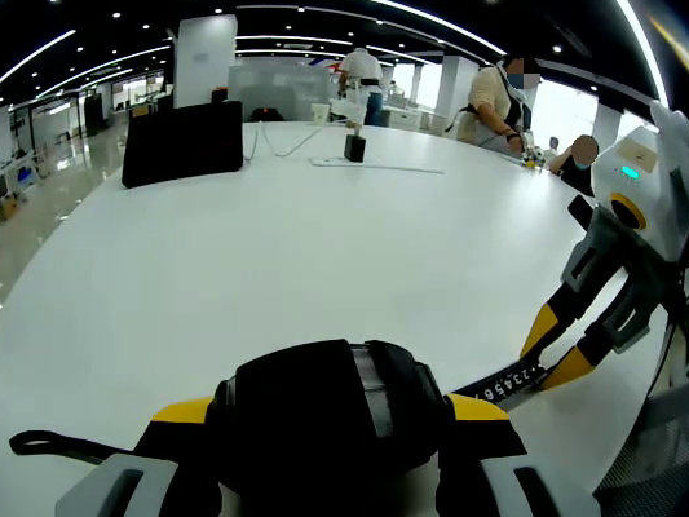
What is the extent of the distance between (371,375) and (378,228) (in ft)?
0.878

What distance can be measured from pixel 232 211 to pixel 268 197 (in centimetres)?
6.3

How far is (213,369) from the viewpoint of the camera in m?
0.155

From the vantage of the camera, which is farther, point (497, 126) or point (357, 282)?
point (497, 126)

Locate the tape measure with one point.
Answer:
[319, 414]

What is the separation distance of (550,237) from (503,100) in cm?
129.8

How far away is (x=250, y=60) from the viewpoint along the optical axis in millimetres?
4760

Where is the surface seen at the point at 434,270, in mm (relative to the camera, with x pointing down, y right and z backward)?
(12, 94, -274)

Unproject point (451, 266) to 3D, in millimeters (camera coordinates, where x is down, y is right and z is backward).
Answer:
(8, 118, -285)

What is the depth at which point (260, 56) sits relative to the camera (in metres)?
4.828

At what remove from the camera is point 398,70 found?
17.753 feet

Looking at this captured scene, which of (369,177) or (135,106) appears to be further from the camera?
(135,106)

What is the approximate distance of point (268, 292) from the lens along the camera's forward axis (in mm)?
220

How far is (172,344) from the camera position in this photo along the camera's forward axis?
0.162 metres

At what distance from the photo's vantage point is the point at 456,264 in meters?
0.290

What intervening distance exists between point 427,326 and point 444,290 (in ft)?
0.182

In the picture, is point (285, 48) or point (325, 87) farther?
point (285, 48)

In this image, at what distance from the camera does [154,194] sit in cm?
35.7
